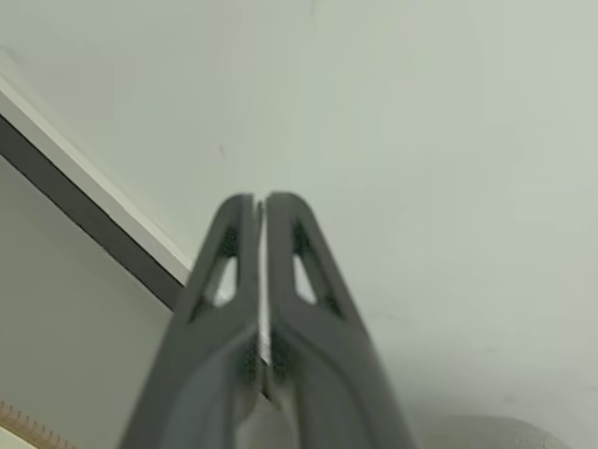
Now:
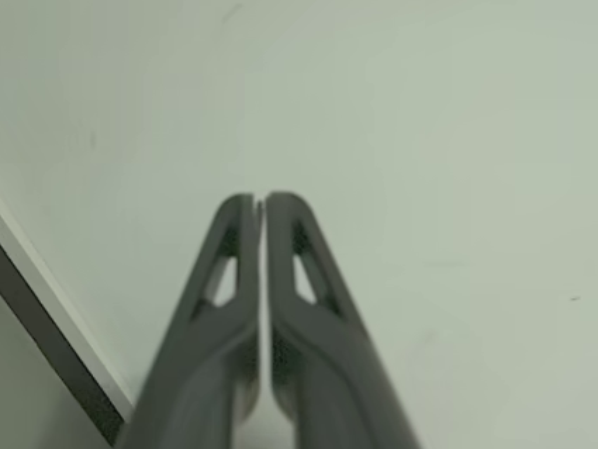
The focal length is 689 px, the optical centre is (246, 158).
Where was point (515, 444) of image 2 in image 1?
out of view
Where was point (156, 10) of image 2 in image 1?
[250, 9]
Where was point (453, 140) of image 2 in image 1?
[586, 55]
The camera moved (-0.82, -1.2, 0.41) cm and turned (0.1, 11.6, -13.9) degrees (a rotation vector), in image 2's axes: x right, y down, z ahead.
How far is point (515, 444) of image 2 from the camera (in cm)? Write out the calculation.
In image 1: out of view, so can't triangulate
Depth by eye ≈ 83.8 cm
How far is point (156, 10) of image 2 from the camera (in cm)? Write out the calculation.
In image 1: (250, 9)
Lens distortion: small
Corrected for the turn = (250, 9) rotated by (-0.1, -11.6, 13.9) degrees = (147, -3)
Disparity in y = -3 − 10 = -13 px
Pixels from centre = -3 − 158 = -161 px
Depth = (focal length × move down − pixels from centre × move ahead) / disparity = (689 × (-1.2) − (-161) × 0.41) / (-13) = (-826.8 − (-66.01)) / (-13) = -760.79 / (-13) = 58.5 cm
